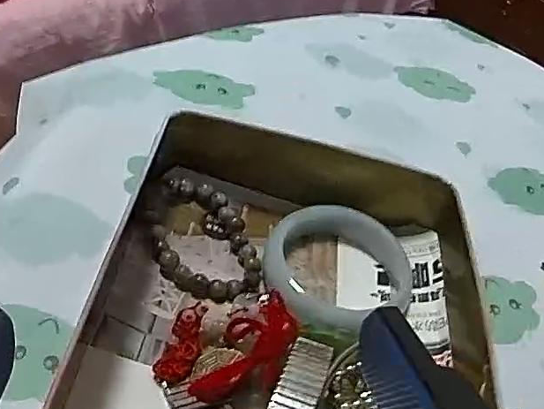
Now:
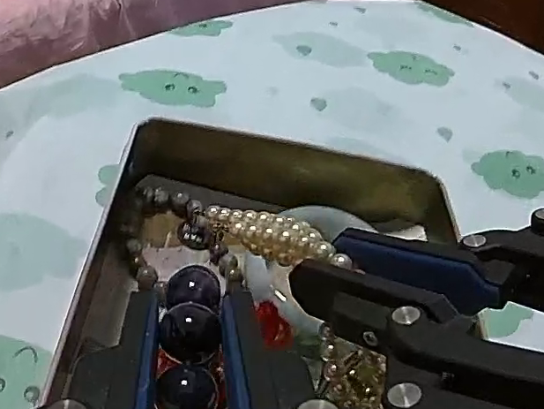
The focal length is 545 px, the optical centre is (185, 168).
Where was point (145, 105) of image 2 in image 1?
[177, 101]
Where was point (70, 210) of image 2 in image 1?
[98, 195]
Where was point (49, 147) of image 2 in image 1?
[82, 136]
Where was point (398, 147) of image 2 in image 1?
[418, 156]
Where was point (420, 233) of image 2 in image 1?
[432, 238]
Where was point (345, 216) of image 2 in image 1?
[361, 217]
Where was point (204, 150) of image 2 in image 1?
[231, 145]
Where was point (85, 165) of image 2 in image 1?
[115, 155]
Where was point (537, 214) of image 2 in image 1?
moved
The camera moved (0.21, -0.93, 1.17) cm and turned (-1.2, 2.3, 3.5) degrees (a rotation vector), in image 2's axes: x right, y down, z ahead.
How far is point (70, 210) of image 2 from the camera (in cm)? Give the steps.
In image 1: (98, 195)
Lens distortion: small
With the camera's turn undone = (98, 195) rotated by (1.2, -2.3, -3.5) degrees = (77, 190)
Disparity in y = 190 - 210 = -20 px
Pixels from centre = 190 - 168 = 22 px
Depth = (focal length × move down - pixels from centre × move ahead) / disparity = (545 × (-0.93) - 22 × 1.17) / (-20) = (-506.85 - 25.74) / (-20) = -532.59 / (-20) = 26.6 cm
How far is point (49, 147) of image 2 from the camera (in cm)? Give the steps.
In image 1: (82, 136)
Lens distortion: small
With the camera's turn undone = (82, 136) rotated by (1.2, -2.3, -3.5) degrees = (57, 131)
Disparity in y = 131 - 147 = -16 px
Pixels from centre = 131 - 168 = -37 px
Depth = (focal length × move down - pixels from centre × move ahead) / disparity = (545 × (-0.93) - (-37) × 1.17) / (-16) = (-506.85 - (-43.29)) / (-16) = -463.56 / (-16) = 29.0 cm
